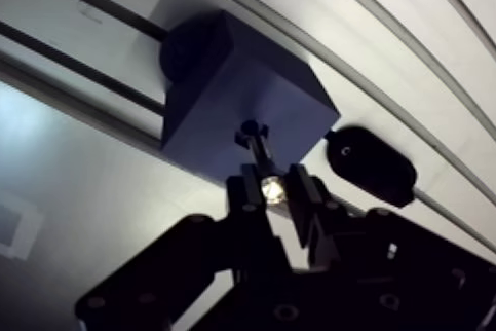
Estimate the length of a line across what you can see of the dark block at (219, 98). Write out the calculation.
Actual size: about 10.9 cm
Edge pixels: (160, 60), (304, 154)
Apparent size = sqrt((304 - 160)^2 + (154 - 60)^2) = 172 px
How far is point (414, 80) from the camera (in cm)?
27.8
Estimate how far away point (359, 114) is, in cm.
29.4
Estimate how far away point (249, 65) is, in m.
0.194
